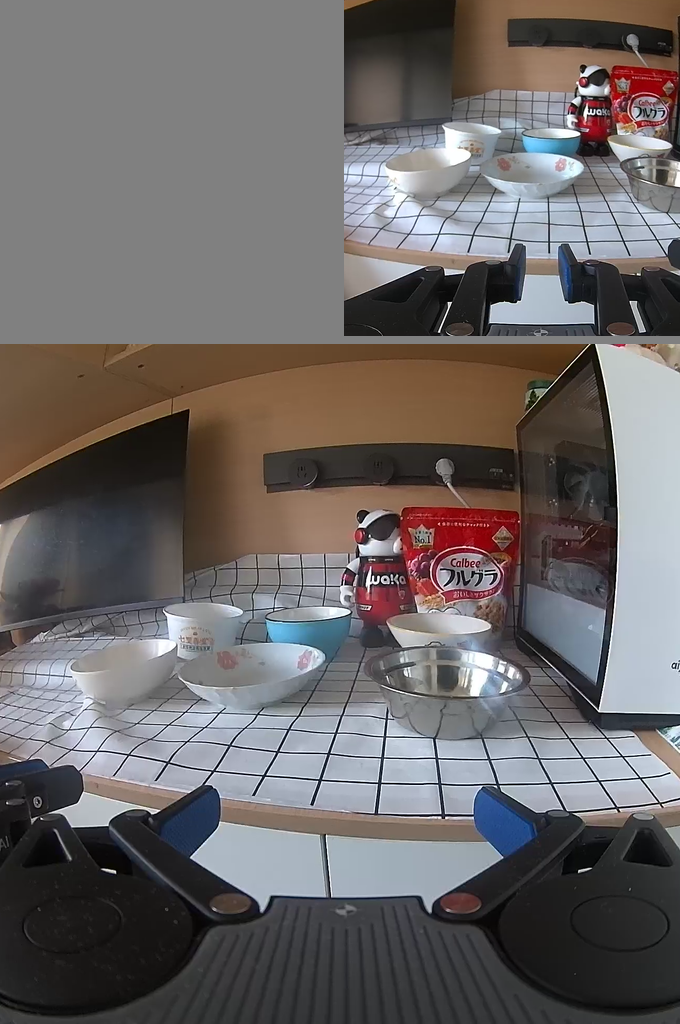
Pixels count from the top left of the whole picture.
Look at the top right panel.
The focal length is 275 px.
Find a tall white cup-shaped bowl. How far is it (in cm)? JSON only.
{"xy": [471, 142], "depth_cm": 58.5}
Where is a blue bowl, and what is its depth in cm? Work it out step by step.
Pixel: (551, 140)
Edge pixels: (521, 138), (579, 143)
Apparent span = √((579 − 521)² + (143 − 138)²) = 58 px
True span ≈ 12.9 cm
Depth = focal length × true span ÷ apparent span = 275 × 12.9 ÷ 58 = 61.2 cm
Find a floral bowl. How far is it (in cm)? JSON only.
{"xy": [532, 175], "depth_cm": 55.1}
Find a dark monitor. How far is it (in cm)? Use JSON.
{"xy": [367, 67], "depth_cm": 64.1}
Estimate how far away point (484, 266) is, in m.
0.097
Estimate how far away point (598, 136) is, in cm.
68.8
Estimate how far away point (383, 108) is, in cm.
67.1
